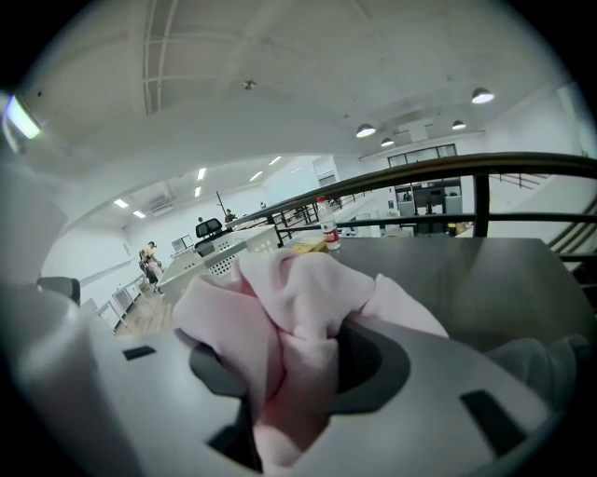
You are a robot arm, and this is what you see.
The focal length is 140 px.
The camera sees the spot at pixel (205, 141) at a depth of 1.923 m.
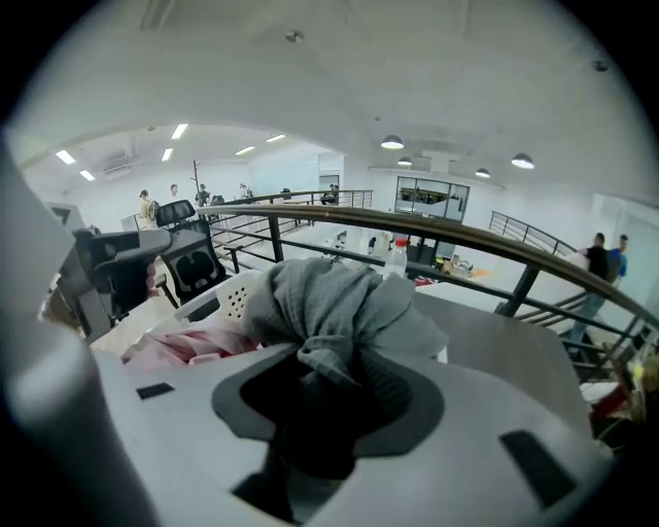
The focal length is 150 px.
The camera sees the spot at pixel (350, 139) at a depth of 3.810 m.
